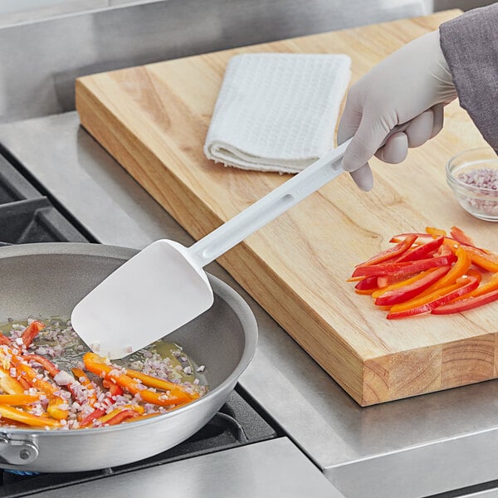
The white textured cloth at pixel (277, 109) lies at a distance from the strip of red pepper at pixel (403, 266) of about 1 ft.
